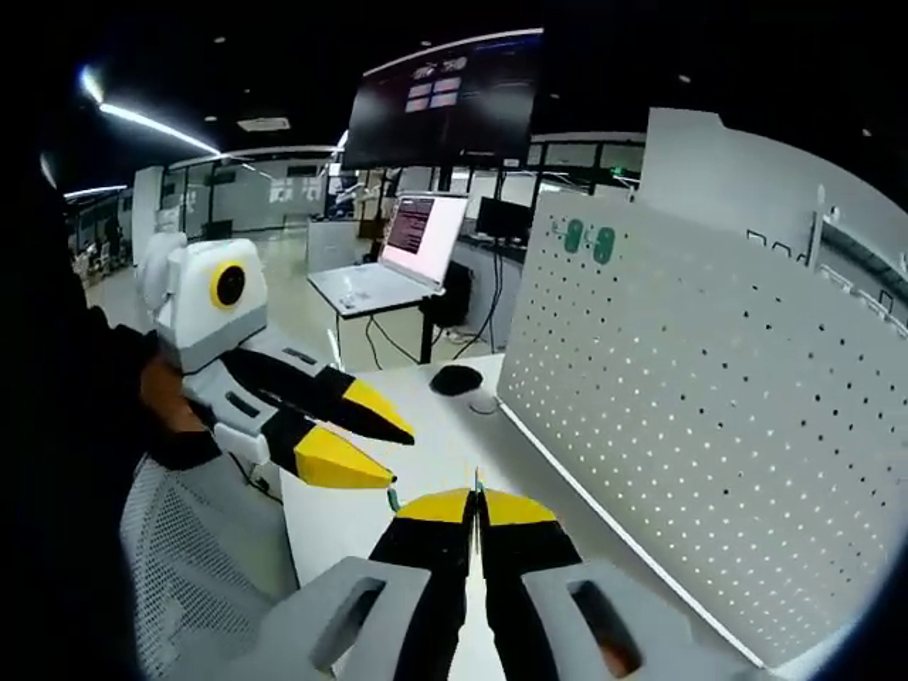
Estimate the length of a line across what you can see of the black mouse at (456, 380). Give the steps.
True span ≈ 9.8 cm
Endpoints: (432, 380), (481, 380)
Apparent span = 481 - 432 = 49 px
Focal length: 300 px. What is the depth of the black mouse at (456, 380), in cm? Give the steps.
Depth = focal length × true span / apparent span = 300 × 9.8 / 49 = 60.0 cm
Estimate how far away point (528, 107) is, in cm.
41.7
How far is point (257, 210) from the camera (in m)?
4.223
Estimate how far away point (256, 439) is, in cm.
11.1
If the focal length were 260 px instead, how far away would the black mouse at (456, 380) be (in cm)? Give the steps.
Depth = focal length × true span / apparent span = 260 × 9.8 / 49 = 52.0 cm
